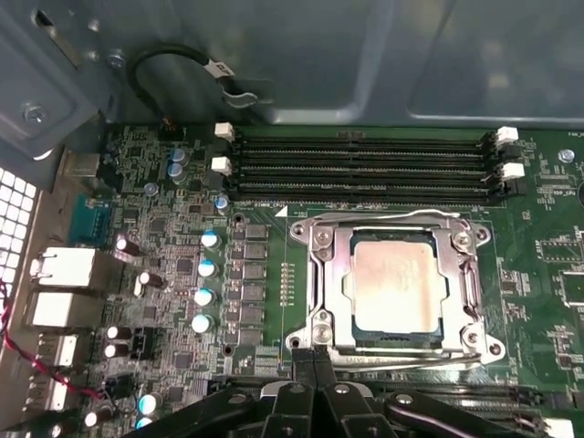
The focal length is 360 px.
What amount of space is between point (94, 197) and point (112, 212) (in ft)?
0.040

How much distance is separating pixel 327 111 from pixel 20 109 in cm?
14.1

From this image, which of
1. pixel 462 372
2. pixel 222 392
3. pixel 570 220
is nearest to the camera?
pixel 222 392

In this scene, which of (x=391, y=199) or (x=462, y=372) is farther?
(x=391, y=199)

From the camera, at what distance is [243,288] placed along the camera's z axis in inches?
6.90

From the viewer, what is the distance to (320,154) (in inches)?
7.84

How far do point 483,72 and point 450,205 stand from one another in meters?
0.065

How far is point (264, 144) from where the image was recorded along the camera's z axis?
19.9 cm

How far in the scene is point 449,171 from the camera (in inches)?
7.66

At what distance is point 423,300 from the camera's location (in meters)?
0.169

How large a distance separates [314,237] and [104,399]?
124 millimetres

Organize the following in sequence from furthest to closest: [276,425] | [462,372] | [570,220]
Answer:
1. [570,220]
2. [462,372]
3. [276,425]

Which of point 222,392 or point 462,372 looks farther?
point 462,372

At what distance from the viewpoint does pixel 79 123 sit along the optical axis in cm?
15.6

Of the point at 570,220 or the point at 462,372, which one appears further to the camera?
the point at 570,220

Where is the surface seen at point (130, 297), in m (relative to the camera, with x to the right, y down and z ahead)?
(-0.080, 0.037, 0.181)

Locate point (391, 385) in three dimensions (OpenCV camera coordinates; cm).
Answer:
(4.6, 7.4, 16.5)

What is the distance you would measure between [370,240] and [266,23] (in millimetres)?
109

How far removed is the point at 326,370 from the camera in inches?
5.28

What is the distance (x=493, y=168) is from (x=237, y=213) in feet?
0.440

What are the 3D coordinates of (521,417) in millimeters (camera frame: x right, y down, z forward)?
(100, 84, 155)

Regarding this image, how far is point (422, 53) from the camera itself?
155 mm

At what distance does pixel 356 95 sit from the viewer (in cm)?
18.6
